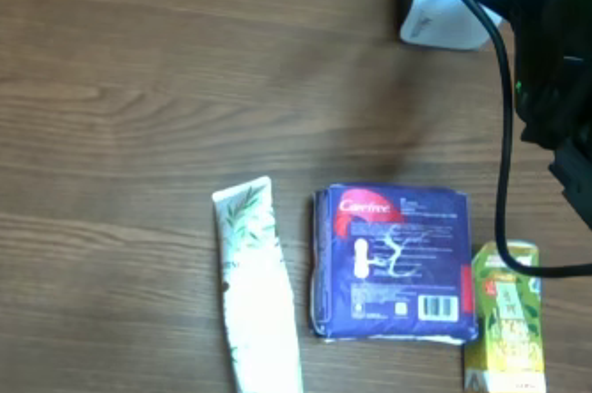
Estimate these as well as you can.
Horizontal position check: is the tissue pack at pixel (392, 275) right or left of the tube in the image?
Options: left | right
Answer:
right
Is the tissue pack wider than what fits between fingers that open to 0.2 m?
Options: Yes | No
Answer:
No
